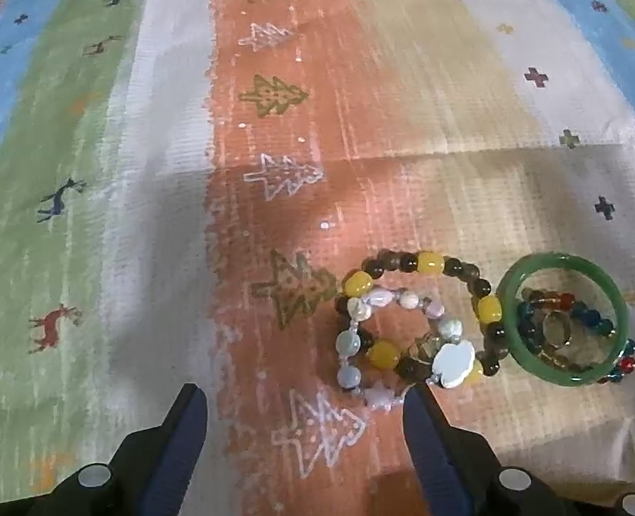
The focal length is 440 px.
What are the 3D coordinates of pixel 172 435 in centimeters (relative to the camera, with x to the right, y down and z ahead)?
(-3.3, 4.0, 9.0)

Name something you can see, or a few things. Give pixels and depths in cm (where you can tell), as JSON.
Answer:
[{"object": "smooth green bangle", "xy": [568, 326]}, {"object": "striped cloth", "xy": [153, 173], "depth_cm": 24.2}]

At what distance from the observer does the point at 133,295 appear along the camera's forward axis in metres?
0.210

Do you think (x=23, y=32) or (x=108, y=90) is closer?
(x=108, y=90)

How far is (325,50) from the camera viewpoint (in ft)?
0.933

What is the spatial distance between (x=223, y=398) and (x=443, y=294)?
115 millimetres

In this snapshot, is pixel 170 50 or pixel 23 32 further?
pixel 23 32

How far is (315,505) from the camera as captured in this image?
164mm

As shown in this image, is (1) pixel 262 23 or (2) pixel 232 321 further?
(1) pixel 262 23

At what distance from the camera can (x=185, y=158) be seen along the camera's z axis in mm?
245

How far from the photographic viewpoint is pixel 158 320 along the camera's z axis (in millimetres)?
204

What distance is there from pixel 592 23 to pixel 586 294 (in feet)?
0.935

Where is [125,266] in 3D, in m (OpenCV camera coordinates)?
(-0.101, 0.004, 0.217)

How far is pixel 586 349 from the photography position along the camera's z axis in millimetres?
193

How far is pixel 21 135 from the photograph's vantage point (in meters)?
0.271

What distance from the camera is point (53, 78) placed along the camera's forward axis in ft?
0.968

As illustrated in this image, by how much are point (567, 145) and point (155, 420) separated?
287 millimetres

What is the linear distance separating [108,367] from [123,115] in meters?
0.169
